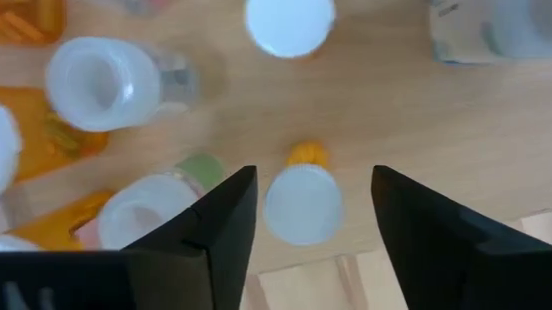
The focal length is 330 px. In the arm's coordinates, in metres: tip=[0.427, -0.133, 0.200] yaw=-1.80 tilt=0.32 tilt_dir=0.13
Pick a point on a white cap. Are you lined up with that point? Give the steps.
White cap: pixel (302, 199)
Where the gripper would land: (323, 186)
Gap right in the picture ≈ -0.006 m
Gap up in the picture ≈ 0.000 m
Picture right, in the arm's axes = (cos(yaw), sin(yaw)) = (cos(-1.80), sin(-1.80)) = (-0.227, -0.974)
Picture up, in the arm's axes = (-sin(yaw), cos(yaw)) = (0.974, -0.227)
Move = gap right · picture right + gap up · picture up = -0.006 · (-0.227, -0.974) + 0.000 · (0.974, -0.227) = (0.001, 0.006) m
New position = tip + move = (0.427, -0.133) + (0.001, 0.006) = (0.428, -0.127) m
Distance to move = √(0.001² + 0.006²) = 0.006 m
Lined up (within 0.02 m)? 0.006 < 0.02, so yes
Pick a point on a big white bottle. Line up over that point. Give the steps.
Big white bottle: pixel (534, 0)
Where the gripper would land: (323, 186)
Gap right in the picture ≈ 0.057 m
Gap up in the picture ≈ 0.055 m
Picture right, in the arm's axes = (cos(yaw), sin(yaw)) = (cos(-1.80), sin(-1.80)) = (-0.227, -0.974)
Picture up, in the arm's axes = (-sin(yaw), cos(yaw)) = (0.974, -0.227)
Move = gap right · picture right + gap up · picture up = 0.057 · (-0.227, -0.974) + 0.055 · (0.974, -0.227) = (0.041, -0.068) m
New position = tip + move = (0.427, -0.133) + (0.041, -0.068) = (0.468, -0.201) m
Distance to move = √(0.041² + (-0.068)²) = 0.079 m
Lined up already (within 0.02 m)? 0.079 ≥ 0.02, so no
